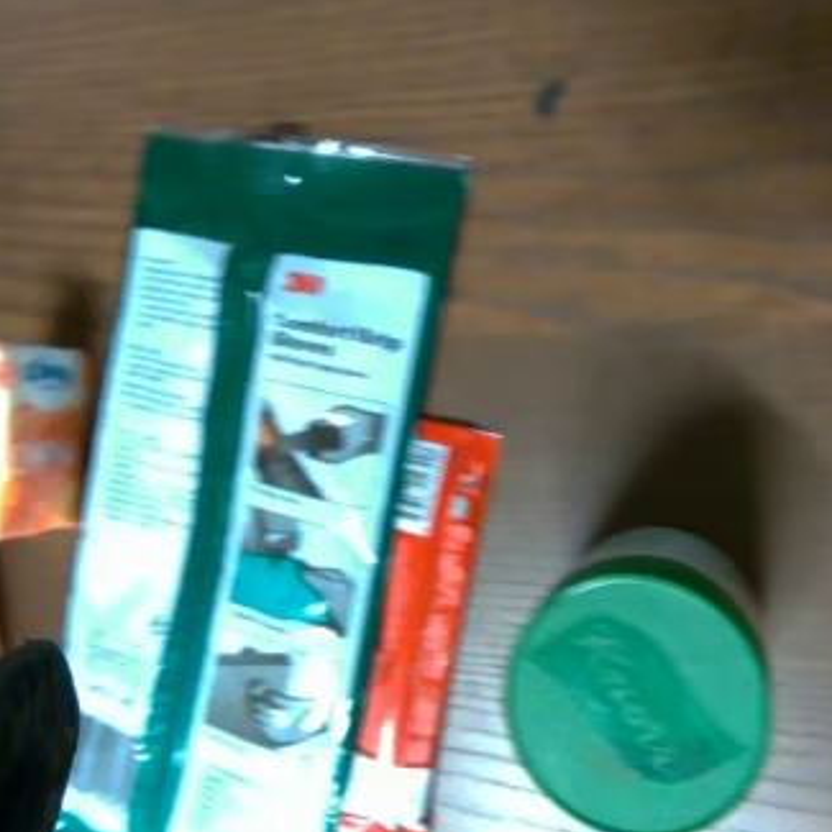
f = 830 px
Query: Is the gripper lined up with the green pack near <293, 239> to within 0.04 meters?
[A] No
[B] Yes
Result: [A] No
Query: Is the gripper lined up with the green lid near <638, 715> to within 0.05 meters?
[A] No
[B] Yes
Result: [A] No
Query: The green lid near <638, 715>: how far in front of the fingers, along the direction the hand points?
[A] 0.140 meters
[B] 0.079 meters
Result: [B] 0.079 meters
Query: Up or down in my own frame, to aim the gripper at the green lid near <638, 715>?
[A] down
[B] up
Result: [A] down
